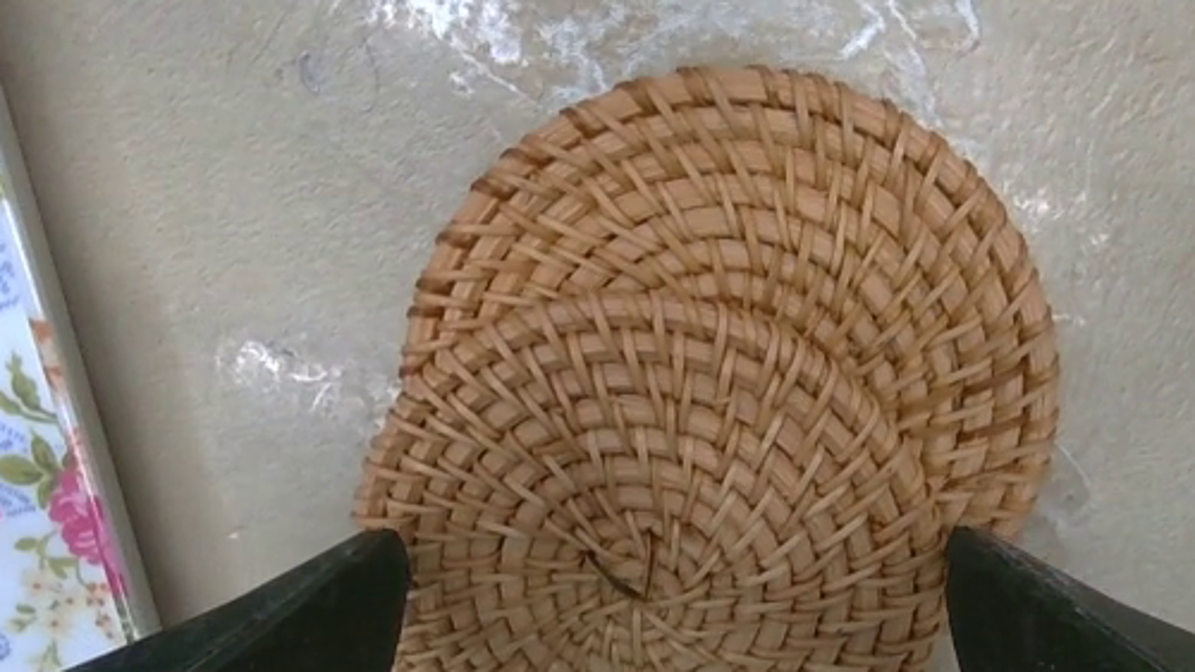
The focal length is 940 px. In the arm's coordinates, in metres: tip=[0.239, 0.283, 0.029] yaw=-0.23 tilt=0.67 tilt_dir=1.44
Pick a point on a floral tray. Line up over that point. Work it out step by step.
Floral tray: pixel (17, 558)
Going straight down, the gripper lands at: (672, 550)
Error right in the image ≈ -0.121 m
Error up in the image ≈ -0.008 m
Image right, in the arm's axes = (cos(yaw), sin(yaw)) = (cos(-0.23), sin(-0.23)) = (0.974, -0.228)
Image up, in the arm's axes = (-sin(yaw), cos(yaw)) = (0.228, 0.974)
Move = error right * image right + error up * image up = -0.121 * (0.974, -0.228) + (-0.008) * (0.228, 0.974) = (-0.120, 0.020) m
Goal = tip + move = (0.239, 0.283) + (-0.120, 0.020) = (0.119, 0.303) m
Distance to move = sqrt((-0.120)^2 + 0.020^2) = 0.122 m
Already lined up (within 0.02 m)? 0.122 >= 0.02, so no
